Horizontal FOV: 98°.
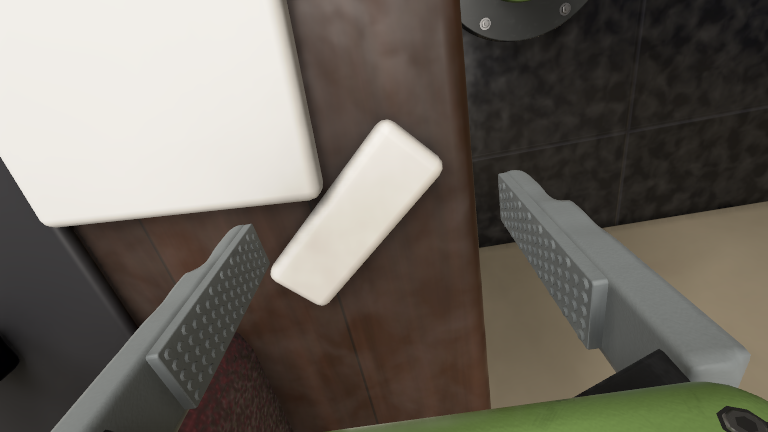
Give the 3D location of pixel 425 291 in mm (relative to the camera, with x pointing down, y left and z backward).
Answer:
(59, -32, -264)

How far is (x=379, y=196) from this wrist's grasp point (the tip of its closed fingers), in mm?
65

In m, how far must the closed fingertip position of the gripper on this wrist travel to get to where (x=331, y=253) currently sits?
0.09

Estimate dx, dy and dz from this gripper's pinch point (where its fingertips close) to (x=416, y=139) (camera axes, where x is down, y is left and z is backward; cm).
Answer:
(-4.9, -2.3, -5.8)

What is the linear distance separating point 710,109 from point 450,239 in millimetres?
1140

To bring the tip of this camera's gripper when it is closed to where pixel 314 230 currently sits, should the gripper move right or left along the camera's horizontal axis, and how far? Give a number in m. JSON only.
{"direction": "left", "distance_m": 0.042}

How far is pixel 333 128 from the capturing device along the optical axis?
8.25 inches

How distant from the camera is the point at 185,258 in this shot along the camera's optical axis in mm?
250

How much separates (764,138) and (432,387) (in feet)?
4.24

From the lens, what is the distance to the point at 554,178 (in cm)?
101.7

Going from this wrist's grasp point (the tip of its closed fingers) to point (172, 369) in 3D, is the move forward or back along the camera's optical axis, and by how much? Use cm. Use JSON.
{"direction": "back", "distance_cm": 5.8}

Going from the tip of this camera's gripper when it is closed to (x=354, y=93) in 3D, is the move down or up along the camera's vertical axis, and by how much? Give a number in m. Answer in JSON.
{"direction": "up", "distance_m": 0.075}

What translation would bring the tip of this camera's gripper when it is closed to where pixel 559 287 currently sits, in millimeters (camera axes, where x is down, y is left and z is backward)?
(17, -52, 53)

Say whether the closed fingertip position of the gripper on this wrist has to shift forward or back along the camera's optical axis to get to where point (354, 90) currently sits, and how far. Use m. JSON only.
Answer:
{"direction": "forward", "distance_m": 0.054}

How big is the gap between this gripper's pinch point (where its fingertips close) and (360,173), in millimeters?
65

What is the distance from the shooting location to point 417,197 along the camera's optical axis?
213mm

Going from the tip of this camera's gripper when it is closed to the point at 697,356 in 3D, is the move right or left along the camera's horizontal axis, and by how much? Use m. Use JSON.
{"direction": "right", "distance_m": 0.054}

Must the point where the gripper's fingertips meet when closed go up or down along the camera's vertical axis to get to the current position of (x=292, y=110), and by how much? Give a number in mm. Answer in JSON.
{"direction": "up", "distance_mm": 59}

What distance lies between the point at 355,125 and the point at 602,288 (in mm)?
166

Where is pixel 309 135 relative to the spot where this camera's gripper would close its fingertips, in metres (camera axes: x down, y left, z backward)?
(-0.049, 0.039, -0.048)
